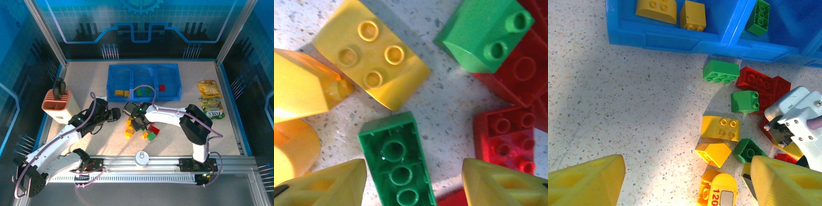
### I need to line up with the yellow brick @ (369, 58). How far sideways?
0.9 inches to the left, approximately.

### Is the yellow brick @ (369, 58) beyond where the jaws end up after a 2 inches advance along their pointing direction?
nope

